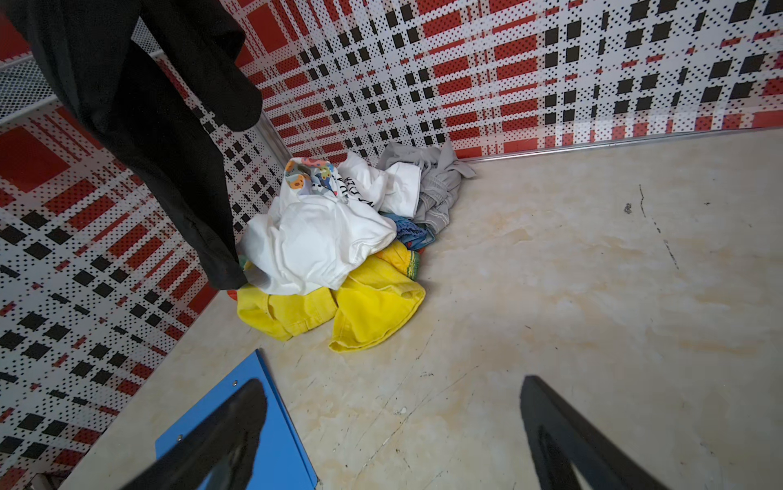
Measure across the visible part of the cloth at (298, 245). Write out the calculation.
True span ≈ 19.0 cm
Opposite edges: (259, 288), (349, 191)
Span in the image = √((349 - 259)² + (288 - 191)²) = 132 px
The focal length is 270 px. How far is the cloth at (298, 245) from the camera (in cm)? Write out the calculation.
Depth = focal length · true span / span in the image = 270 · 19.0 / 132 = 38.9 cm
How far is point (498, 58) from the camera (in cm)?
49.2
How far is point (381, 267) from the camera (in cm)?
39.5
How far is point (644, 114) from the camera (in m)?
0.475
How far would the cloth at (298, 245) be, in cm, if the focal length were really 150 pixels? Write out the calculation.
Depth = focal length · true span / span in the image = 150 · 19.0 / 132 = 21.6 cm
